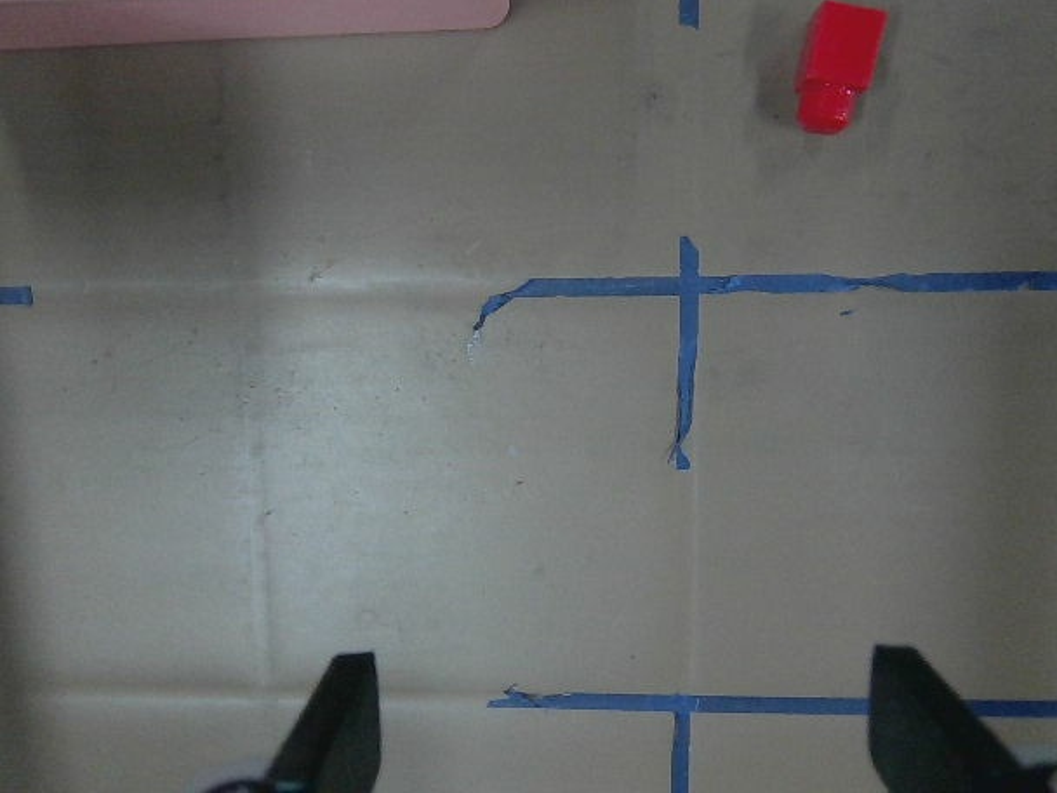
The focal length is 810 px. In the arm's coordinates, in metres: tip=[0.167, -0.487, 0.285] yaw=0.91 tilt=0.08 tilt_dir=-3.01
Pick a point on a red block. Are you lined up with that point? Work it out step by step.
Red block: pixel (844, 35)
Where the gripper would land: (614, 450)
Offset right in the picture ≈ 0.114 m
Offset up in the picture ≈ 0.205 m
Picture right, in the arm's axes = (cos(yaw), sin(yaw)) = (cos(0.91), sin(0.91)) = (0.614, 0.790)
Picture up, in the arm's axes = (-sin(yaw), cos(yaw)) = (-0.790, 0.614)
Move = offset right * picture right + offset up * picture up = 0.114 * (0.614, 0.790) + 0.205 * (-0.790, 0.614) = (-0.092, 0.216) m
Goal = tip + move = (0.167, -0.487) + (-0.092, 0.216) = (0.075, -0.271) m
Distance to move = sqrt((-0.092)^2 + 0.216^2) = 0.235 m
Lined up (within 0.02 m)? 0.235 >= 0.02, so no
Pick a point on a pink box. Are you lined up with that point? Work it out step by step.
Pink box: pixel (59, 2)
Where the gripper would land: (614, 450)
Offset right in the picture ≈ -0.239 m
Offset up in the picture ≈ 0.217 m
Picture right, in the arm's axes = (cos(yaw), sin(yaw)) = (cos(0.91), sin(0.91)) = (0.614, 0.790)
Picture up, in the arm's axes = (-sin(yaw), cos(yaw)) = (-0.790, 0.614)
Move = offset right * picture right + offset up * picture up = -0.239 * (0.614, 0.790) + 0.217 * (-0.790, 0.614) = (-0.318, -0.056) m
Goal = tip + move = (0.167, -0.487) + (-0.318, -0.056) = (-0.151, -0.543) m
Distance to move = sqrt((-0.318)^2 + (-0.056)^2) = 0.323 m
Lined up (within 0.02 m)? 0.323 >= 0.02, so no
